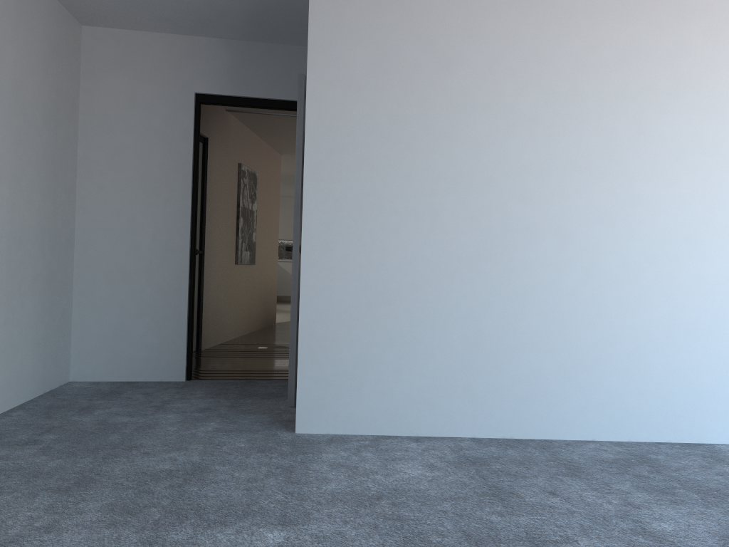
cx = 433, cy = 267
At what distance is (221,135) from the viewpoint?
6542 mm

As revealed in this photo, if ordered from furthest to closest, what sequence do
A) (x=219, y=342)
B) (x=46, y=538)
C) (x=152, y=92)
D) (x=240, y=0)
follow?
(x=219, y=342), (x=152, y=92), (x=240, y=0), (x=46, y=538)

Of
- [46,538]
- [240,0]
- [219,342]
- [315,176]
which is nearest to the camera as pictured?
[46,538]

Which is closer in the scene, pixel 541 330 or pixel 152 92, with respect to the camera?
pixel 541 330

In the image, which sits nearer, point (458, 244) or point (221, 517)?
point (221, 517)

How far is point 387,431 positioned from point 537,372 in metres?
0.83

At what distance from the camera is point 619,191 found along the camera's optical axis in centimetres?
327

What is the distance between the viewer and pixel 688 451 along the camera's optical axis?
3.11 m

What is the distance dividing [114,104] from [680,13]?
374 cm

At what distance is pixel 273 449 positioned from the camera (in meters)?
2.93

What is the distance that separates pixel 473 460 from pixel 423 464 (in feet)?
0.79

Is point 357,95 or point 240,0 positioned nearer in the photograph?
point 357,95

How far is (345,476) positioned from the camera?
101 inches

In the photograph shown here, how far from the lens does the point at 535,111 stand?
3257 millimetres

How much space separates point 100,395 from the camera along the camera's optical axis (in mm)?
3960

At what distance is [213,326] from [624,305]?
4625 millimetres

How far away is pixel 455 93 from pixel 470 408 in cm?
163

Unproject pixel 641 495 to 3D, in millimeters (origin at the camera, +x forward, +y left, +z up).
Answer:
(2464, -816, -897)

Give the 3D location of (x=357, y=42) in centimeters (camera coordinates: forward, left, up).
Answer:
(323, 39, 116)

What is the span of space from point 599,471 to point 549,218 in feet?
4.14

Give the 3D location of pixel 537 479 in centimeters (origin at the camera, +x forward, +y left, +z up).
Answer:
(261, -43, -89)

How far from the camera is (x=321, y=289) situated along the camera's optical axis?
10.6 ft

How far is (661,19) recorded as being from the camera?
10.7 ft
